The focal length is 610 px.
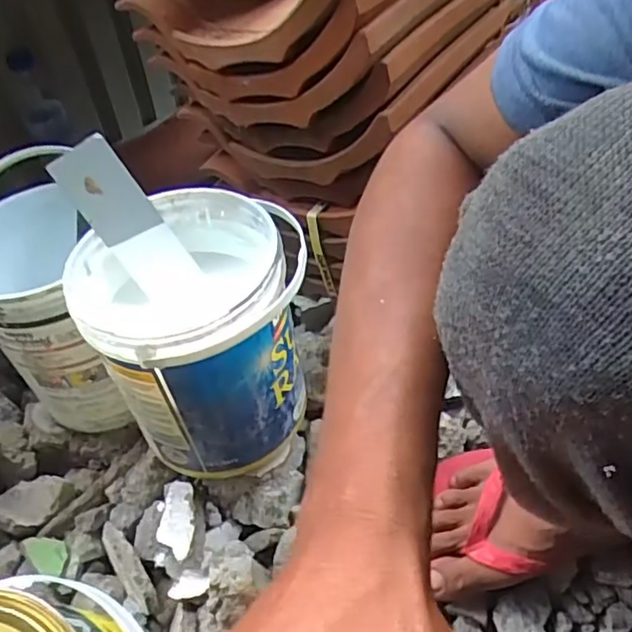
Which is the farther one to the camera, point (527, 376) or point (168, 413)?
point (168, 413)

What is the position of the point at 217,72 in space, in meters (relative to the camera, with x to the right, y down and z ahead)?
(-0.090, -0.221, 0.558)

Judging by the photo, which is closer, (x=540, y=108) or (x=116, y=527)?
(x=540, y=108)

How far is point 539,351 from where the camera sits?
0.18 metres

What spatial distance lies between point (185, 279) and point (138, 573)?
26.7 cm

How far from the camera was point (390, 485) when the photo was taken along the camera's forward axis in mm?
219

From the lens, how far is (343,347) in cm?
26.8

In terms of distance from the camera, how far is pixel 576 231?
0.555ft

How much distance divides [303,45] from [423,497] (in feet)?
1.25

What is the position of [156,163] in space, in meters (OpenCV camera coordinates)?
(-0.262, -0.249, 1.008)

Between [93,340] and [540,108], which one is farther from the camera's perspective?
[93,340]

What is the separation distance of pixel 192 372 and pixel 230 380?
0.114ft

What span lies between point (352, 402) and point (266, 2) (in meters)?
0.46

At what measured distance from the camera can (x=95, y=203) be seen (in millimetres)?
512

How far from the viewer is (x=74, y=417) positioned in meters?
0.64

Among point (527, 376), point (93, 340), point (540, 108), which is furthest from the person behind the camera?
point (93, 340)

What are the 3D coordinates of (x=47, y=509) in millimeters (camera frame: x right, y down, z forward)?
(-276, 199, 632)

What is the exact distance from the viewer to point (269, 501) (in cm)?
57.6

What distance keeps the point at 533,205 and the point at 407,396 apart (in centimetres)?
9.1

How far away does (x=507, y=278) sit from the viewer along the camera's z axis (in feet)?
0.60

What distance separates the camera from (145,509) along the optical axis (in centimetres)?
60.8

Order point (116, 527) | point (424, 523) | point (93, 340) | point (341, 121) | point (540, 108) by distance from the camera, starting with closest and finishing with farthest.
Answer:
point (424, 523) → point (540, 108) → point (93, 340) → point (341, 121) → point (116, 527)

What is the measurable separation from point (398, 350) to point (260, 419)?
11.74 inches
